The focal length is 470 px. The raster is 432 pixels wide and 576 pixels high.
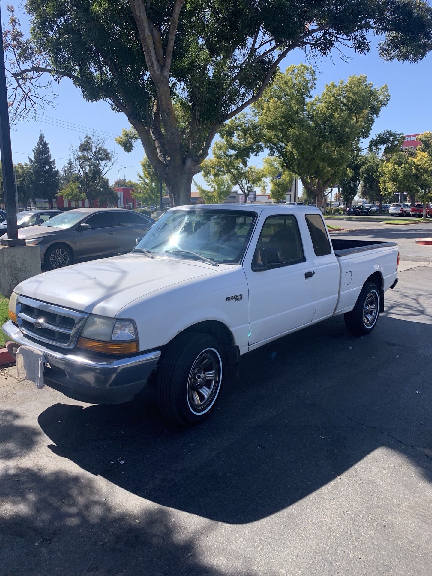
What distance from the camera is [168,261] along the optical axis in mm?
4781

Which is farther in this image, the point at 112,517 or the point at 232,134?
the point at 232,134

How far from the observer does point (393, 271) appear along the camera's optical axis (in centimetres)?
746

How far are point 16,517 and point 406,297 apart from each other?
8.69 m

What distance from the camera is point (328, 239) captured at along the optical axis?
235 inches

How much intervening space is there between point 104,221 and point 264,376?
8031 millimetres

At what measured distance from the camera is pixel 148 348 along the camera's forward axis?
365 cm

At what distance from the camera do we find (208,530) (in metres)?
2.88

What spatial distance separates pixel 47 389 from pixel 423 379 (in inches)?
164

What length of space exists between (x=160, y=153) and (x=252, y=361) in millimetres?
11158

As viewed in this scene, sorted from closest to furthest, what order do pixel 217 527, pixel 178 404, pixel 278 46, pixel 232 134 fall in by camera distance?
pixel 217 527, pixel 178 404, pixel 278 46, pixel 232 134

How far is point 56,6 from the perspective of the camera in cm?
1393

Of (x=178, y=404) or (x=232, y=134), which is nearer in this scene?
(x=178, y=404)

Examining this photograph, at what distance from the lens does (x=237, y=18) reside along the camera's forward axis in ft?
49.1

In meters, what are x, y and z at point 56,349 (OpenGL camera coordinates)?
(-1.27, -0.50, -3.77)

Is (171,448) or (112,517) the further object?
(171,448)

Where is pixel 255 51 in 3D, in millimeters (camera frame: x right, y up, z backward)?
(1351, 8029, -16016)

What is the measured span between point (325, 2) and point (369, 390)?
45.3ft

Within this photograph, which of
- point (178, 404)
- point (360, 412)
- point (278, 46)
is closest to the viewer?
point (178, 404)

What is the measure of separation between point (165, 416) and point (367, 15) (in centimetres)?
1614

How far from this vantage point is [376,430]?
417 centimetres

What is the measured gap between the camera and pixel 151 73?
44.2 feet

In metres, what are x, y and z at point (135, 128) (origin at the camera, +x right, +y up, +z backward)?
(-2.70, 5.35, -15.78)
